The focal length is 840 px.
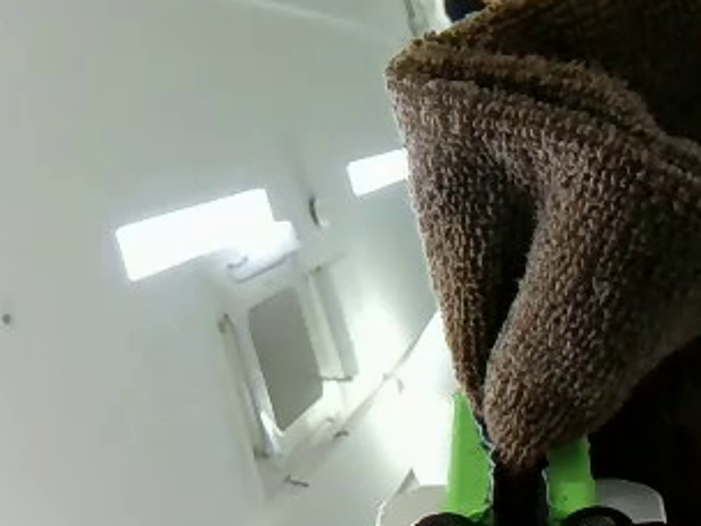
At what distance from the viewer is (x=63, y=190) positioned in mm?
2276

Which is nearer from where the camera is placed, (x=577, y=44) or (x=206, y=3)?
(x=577, y=44)

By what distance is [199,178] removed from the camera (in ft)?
9.60

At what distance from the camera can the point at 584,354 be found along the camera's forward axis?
0.365ft

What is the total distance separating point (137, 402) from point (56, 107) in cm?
88.5

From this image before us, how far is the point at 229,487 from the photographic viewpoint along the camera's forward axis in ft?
8.75

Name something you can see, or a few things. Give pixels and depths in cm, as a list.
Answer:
- brown cloth (665, 238): 10.5 cm

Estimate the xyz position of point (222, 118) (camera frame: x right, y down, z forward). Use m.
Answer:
(-0.494, -0.551, 3.177)

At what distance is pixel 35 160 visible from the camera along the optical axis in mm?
2193

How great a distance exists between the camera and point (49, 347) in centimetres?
208.9

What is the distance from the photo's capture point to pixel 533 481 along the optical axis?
0.12 meters

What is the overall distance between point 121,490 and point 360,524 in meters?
1.45

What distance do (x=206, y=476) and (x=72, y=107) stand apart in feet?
3.95

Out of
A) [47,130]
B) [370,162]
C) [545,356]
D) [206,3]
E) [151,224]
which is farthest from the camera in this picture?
[370,162]

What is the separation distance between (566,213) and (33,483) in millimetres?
2061

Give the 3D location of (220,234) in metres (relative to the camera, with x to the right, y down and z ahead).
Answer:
(-0.465, -0.100, 2.973)

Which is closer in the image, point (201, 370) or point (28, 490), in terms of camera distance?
point (28, 490)

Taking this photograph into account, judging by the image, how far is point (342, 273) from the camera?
3.84m
